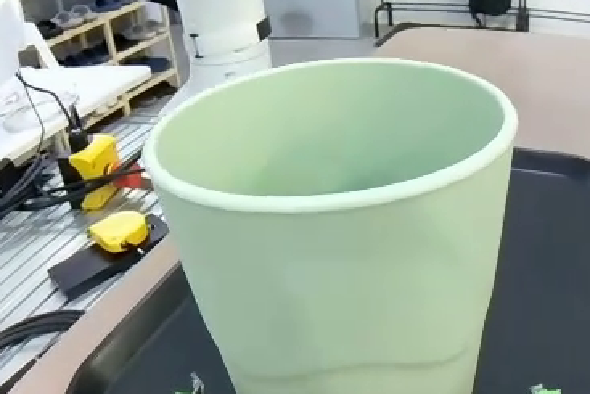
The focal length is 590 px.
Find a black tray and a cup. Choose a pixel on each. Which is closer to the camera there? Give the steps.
Black tray: at (563, 330), depth ~ 28.8 cm
Cup: at (303, 172), depth ~ 18.3 cm
Compare the depths: 18.3 < 28.8
Closer to the camera: cup
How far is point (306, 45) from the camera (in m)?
3.939
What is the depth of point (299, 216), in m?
0.100
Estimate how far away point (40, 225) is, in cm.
71.9
